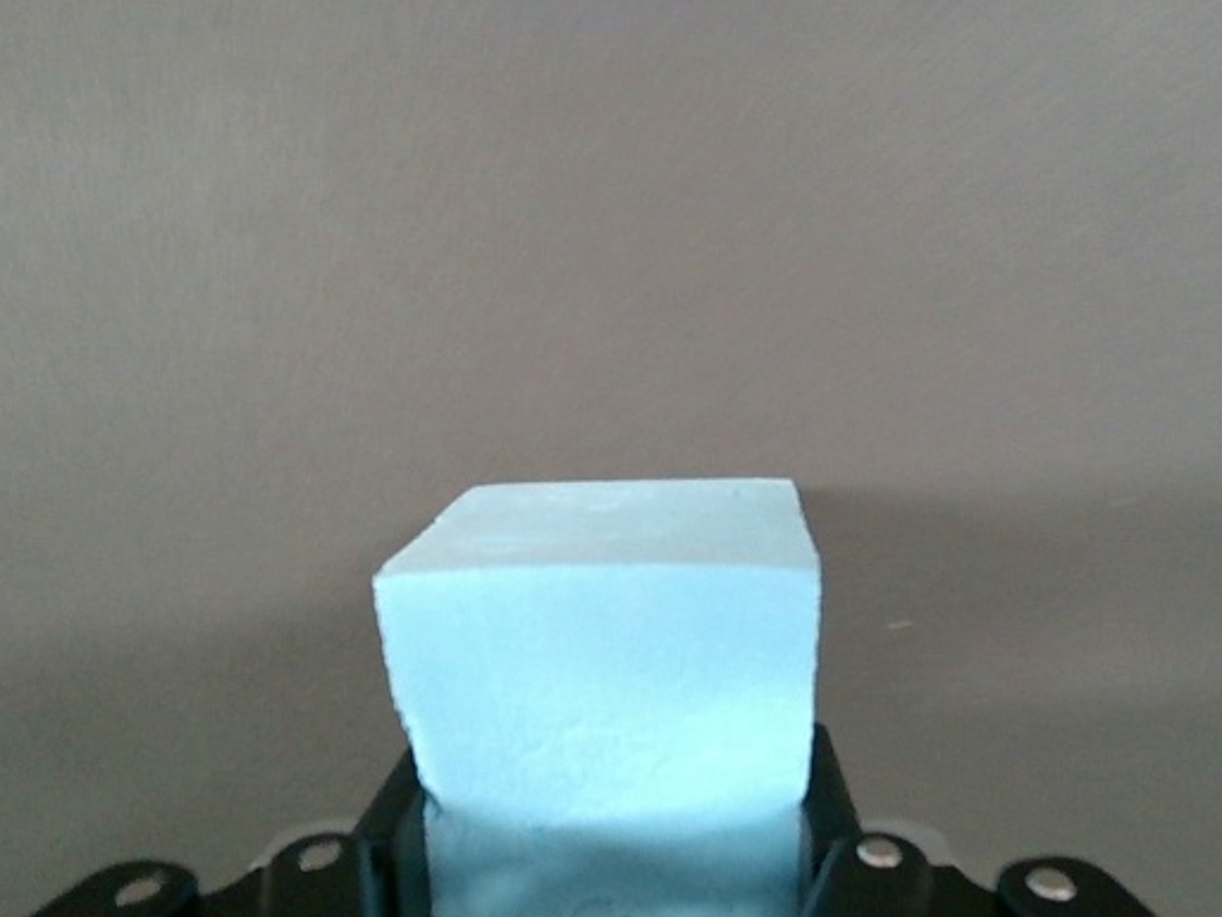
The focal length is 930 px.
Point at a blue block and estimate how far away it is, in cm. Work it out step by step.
Location: (602, 643)
Endpoints: (406, 725), (812, 718)
Size in pixels = sqrt((812 - 406)^2 + (725 - 718)^2) = 406 px
True size: about 5.8 cm
Distance from the camera = focal length * true size / size in pixels = 930 * 5.8 / 406 = 13.3 cm
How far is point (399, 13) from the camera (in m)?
0.204
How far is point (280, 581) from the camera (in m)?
0.217
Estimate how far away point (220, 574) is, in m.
0.217
